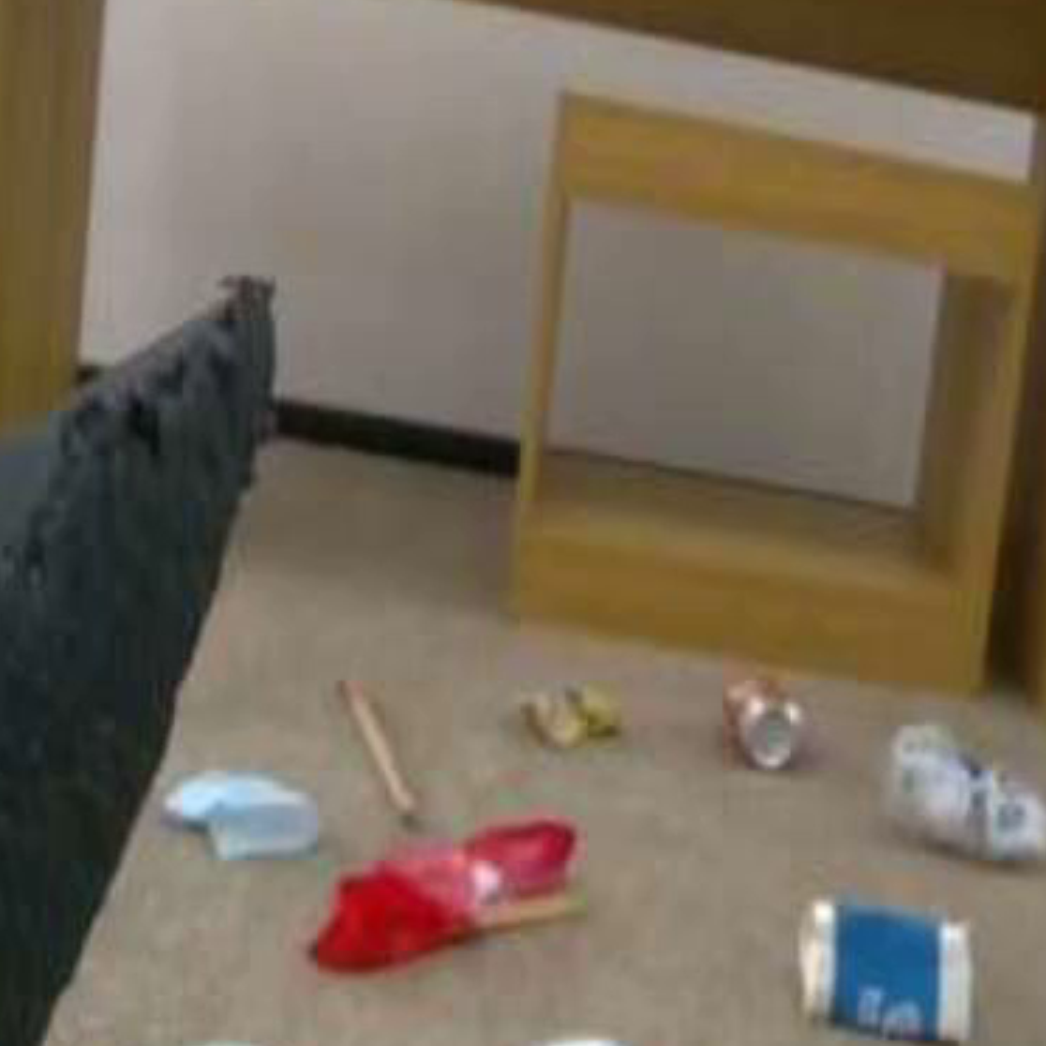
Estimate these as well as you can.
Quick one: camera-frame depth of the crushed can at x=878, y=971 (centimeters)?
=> I'd say 96.6 cm.
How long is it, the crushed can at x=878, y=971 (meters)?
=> Around 0.124 m long.
